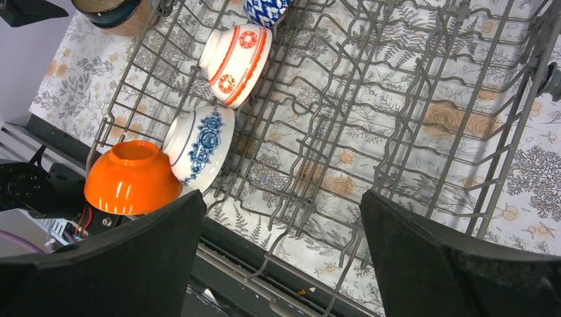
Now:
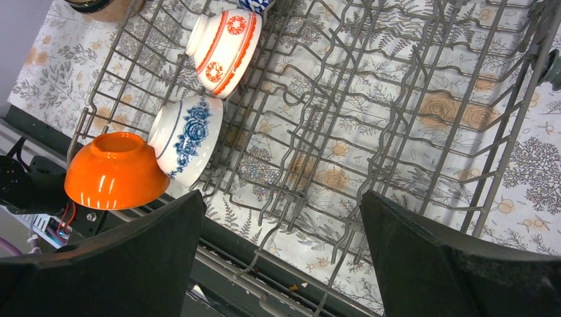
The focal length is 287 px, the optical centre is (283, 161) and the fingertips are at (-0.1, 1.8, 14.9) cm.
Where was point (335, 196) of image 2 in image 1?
[342, 203]
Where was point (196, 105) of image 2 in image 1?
[209, 116]
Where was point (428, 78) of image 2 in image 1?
[432, 88]
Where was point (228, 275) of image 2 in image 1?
[239, 278]
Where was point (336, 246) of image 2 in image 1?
[343, 251]
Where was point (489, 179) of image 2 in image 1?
[492, 186]
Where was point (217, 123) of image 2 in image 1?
[230, 133]
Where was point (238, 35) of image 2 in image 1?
[249, 49]
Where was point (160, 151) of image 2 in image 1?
[174, 159]
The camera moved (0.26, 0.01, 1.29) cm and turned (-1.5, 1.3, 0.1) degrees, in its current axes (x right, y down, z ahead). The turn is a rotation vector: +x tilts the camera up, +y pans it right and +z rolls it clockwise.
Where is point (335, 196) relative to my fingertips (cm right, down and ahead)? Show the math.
In image 1: (342, 203)
Lens distortion: small
Corrected for the turn = (342, 203) rotated by (1.5, -1.3, -0.1) degrees = (335, 195)
Disparity in y = 195 - 196 = -1 px, too small to triangulate
Depth: about 34.1 cm
Right of the camera = (x - centre x) * depth / focal length = (335 - 283) * 34.1 / 287 = 6.2 cm
Down from the camera = (y - centre y) * depth / focal length = (196 - 161) * 34.1 / 287 = 4.2 cm
Offset = (right, down, depth) - fingertips = (6.2, 4.2, 34.1) - (-0.1, 1.8, 14.9) = (6.3, 2.4, 19.2) cm
Between the fingers? no
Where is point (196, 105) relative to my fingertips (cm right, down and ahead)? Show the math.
In image 1: (209, 116)
Lens distortion: small
Corrected for the turn = (209, 116) rotated by (1.5, -1.3, -0.1) degrees = (202, 108)
Disparity in x = 202 - 196 = 6 px, too small to triangulate
Depth: about 31.7 cm
Right of the camera = (x - centre x) * depth / focal length = (196 - 283) * 31.7 / 287 = -9.6 cm
Down from the camera = (y - centre y) * depth / focal length = (105 - 161) * 31.7 / 287 = -6.2 cm
Offset = (right, down, depth) - fingertips = (-9.6, -6.2, 31.7) - (-0.1, 1.8, 14.9) = (-9.5, -8.0, 16.8) cm
Between the fingers? no
